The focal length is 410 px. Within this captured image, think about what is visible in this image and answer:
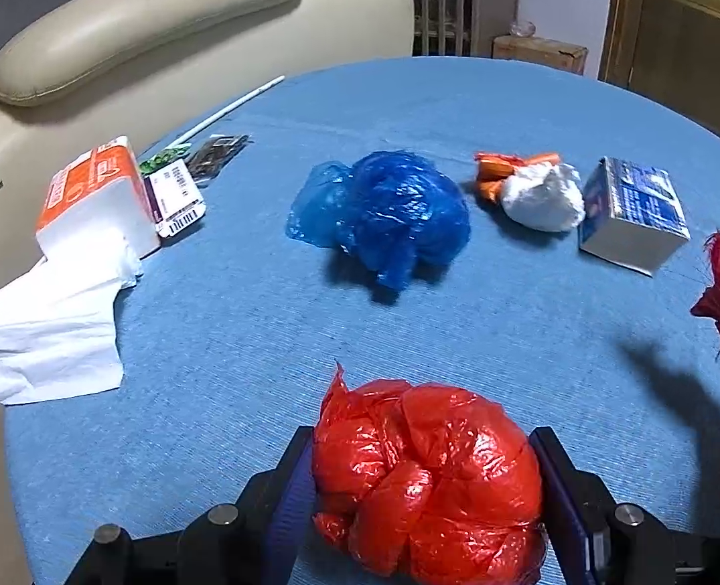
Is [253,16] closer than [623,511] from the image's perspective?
No

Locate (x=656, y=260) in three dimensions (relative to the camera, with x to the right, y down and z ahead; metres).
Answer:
(0.190, -0.025, 0.217)

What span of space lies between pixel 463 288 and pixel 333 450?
155 millimetres

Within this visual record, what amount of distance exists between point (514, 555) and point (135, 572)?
0.280 feet

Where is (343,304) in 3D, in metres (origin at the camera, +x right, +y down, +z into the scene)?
(-0.009, 0.007, 0.239)

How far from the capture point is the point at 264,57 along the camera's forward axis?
60.4 centimetres

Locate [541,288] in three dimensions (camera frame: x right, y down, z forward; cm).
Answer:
(10.7, -0.4, 22.8)

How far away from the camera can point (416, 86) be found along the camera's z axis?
517 millimetres

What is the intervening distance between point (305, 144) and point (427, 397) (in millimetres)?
356

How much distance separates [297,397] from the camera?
0.655 feet

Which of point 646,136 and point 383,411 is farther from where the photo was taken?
point 646,136

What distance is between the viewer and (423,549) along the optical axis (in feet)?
0.270

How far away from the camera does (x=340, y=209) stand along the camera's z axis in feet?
0.777

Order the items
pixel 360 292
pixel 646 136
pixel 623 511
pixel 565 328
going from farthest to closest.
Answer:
1. pixel 646 136
2. pixel 360 292
3. pixel 565 328
4. pixel 623 511

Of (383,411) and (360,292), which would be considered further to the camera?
(360,292)

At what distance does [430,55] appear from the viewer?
6.296 ft

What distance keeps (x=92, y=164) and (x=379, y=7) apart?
2.362 feet

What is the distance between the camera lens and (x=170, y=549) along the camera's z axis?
0.067m

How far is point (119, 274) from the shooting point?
0.853ft

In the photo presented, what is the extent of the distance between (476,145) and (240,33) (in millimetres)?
457

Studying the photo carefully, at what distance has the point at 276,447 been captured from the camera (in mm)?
181

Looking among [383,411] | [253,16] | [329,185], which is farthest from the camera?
[253,16]

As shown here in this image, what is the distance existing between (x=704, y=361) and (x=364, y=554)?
21.7cm
